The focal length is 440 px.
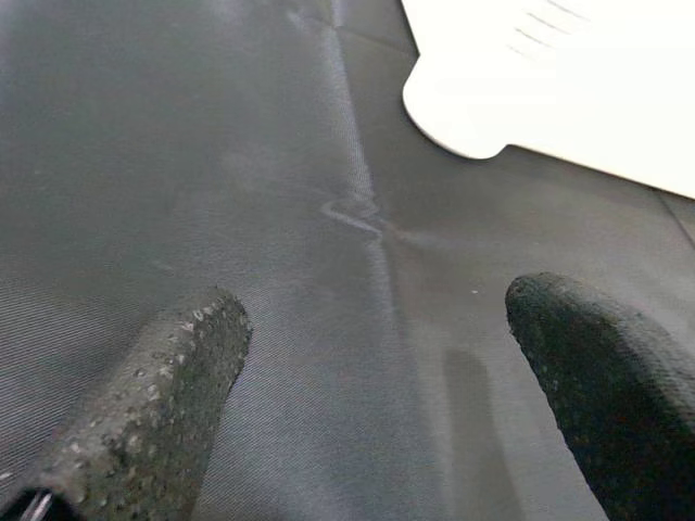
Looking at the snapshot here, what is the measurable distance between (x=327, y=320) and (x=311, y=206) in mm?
44

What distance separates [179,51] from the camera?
16.9 centimetres

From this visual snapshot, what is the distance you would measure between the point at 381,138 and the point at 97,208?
0.382ft

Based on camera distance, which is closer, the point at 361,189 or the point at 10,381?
the point at 10,381

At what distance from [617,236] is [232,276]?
0.20m

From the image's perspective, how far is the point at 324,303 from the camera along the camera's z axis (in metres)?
0.14

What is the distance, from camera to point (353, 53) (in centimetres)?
21.7

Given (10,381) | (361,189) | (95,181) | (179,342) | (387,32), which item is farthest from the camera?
(387,32)

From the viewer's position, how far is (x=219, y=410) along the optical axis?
86 mm

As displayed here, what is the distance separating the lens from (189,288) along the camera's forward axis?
0.12 meters

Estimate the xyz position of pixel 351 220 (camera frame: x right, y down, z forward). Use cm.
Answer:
(0.0, -1.4, 16.1)

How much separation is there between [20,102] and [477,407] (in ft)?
0.56

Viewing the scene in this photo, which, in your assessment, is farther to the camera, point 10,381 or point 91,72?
point 91,72

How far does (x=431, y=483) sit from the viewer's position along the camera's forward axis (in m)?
0.12

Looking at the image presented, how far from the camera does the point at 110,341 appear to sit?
4.26 inches

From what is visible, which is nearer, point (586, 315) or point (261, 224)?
point (586, 315)

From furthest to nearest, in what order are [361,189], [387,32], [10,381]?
[387,32]
[361,189]
[10,381]

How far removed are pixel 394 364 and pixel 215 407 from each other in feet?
0.22

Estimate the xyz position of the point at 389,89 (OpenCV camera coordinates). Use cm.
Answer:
(1.9, -8.3, 21.4)

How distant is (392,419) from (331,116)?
0.12m

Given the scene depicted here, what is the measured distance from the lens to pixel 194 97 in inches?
6.30

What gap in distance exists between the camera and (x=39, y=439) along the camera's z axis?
92mm

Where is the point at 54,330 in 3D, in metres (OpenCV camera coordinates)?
(-0.070, 0.017, 0.104)
